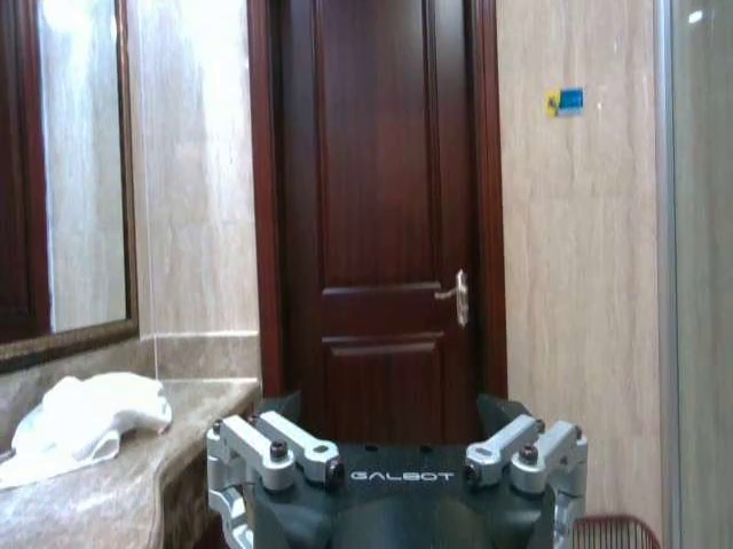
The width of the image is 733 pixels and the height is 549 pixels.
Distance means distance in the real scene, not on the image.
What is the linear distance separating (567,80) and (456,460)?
1.370 meters

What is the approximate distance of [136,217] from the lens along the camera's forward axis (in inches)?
50.55

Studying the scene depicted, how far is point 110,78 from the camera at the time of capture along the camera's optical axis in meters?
1.296

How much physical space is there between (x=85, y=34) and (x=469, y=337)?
61.77 inches

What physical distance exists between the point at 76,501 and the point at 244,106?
3.240 ft

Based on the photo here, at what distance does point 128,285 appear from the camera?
3.842 ft

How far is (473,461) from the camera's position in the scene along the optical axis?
5.00 inches

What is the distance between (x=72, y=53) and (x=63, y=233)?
0.476 m

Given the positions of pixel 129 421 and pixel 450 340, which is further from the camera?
pixel 450 340

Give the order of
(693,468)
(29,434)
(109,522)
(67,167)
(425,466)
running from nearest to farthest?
(425,466), (109,522), (29,434), (693,468), (67,167)

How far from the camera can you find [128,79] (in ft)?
3.929

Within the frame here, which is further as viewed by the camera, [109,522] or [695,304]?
[695,304]

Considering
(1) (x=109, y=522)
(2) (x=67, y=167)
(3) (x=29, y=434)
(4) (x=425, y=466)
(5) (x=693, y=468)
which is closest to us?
(4) (x=425, y=466)

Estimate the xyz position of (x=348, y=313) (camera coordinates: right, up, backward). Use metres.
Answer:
(-0.079, -0.094, -1.376)

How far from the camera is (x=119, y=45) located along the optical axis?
3.866 feet

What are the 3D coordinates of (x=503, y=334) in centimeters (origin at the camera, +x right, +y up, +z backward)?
(44.0, -13.6, -123.2)

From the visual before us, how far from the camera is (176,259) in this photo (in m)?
1.304

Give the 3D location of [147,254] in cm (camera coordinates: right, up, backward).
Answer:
(-77.4, 6.6, -129.6)

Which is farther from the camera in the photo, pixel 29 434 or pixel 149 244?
pixel 149 244

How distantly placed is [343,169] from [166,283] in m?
0.689

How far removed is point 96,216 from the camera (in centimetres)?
131.6

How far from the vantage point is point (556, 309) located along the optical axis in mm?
1247

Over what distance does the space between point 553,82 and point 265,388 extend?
4.053ft
